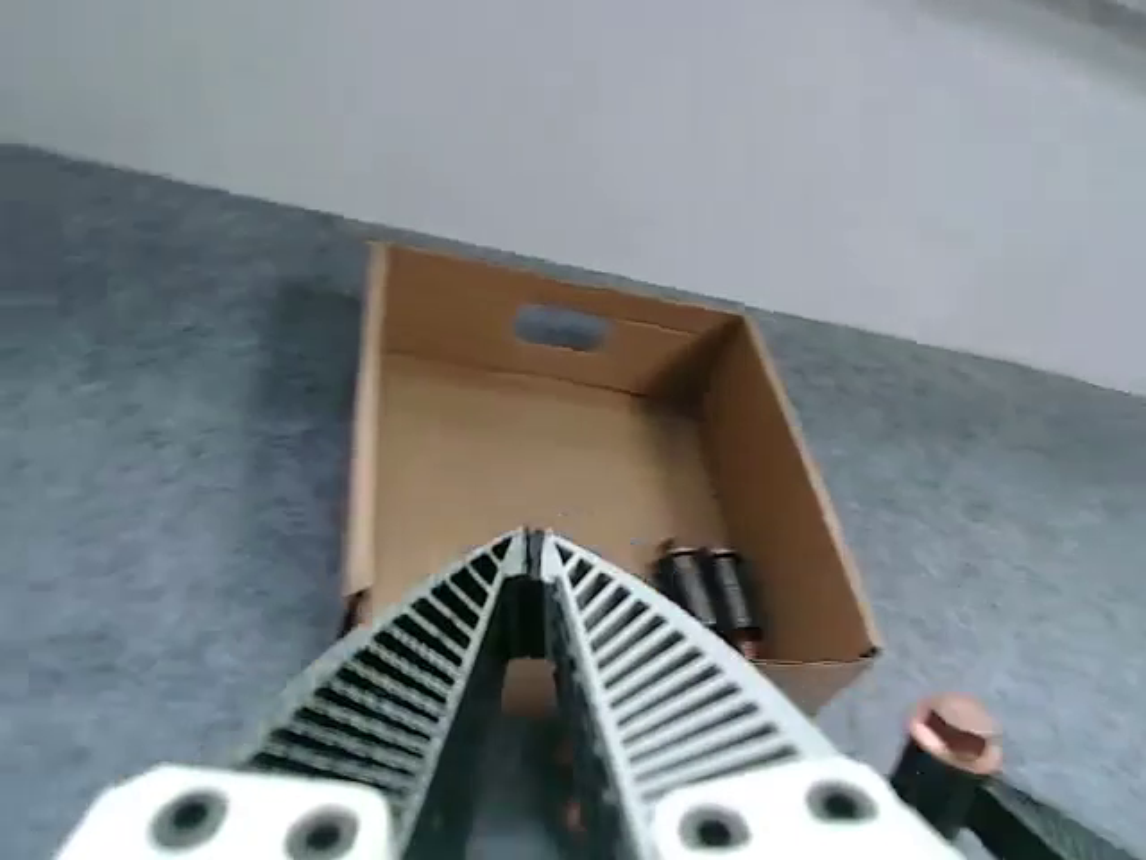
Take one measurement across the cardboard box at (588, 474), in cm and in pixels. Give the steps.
True size: about 18.5 cm
Edge pixels: (354, 425), (836, 526)
Apparent size = sqrt((836 - 354)^2 + (526 - 425)^2) = 492 px
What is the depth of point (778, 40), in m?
0.432
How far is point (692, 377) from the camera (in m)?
0.438
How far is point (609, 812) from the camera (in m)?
0.083
